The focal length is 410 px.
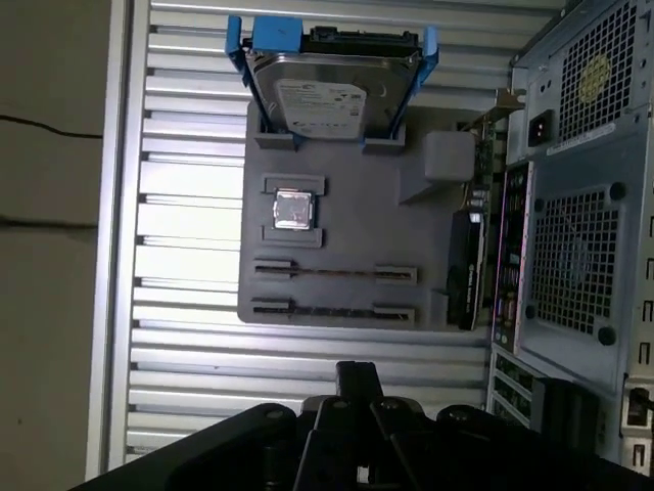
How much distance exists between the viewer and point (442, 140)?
23.4cm

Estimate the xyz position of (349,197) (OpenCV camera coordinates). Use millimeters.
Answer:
(20, -48, 369)

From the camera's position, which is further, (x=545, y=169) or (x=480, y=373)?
(x=480, y=373)

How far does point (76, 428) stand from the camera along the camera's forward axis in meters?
1.179

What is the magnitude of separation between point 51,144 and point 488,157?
1.274 m

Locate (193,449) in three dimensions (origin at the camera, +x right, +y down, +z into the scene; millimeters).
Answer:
(-29, 44, 88)

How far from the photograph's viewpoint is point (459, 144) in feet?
0.767

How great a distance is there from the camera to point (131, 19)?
376mm

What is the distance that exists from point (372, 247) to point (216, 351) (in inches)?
6.90

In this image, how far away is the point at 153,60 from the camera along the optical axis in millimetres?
376

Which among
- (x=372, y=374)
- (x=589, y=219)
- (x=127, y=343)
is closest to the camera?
(x=372, y=374)

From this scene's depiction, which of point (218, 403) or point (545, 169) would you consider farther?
point (218, 403)

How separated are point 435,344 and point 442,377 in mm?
33

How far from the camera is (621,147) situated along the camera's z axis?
0.738 feet

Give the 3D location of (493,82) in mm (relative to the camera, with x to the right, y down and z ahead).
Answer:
(156, -158, 378)

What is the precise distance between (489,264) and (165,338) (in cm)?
31.3

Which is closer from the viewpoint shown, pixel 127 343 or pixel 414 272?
pixel 414 272

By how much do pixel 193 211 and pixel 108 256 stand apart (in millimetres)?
89

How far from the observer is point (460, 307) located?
0.309 m

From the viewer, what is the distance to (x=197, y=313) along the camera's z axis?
0.377 metres

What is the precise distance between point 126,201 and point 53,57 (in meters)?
1.110

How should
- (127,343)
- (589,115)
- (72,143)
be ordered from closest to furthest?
(589,115), (127,343), (72,143)

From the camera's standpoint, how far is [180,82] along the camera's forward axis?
37.6 cm
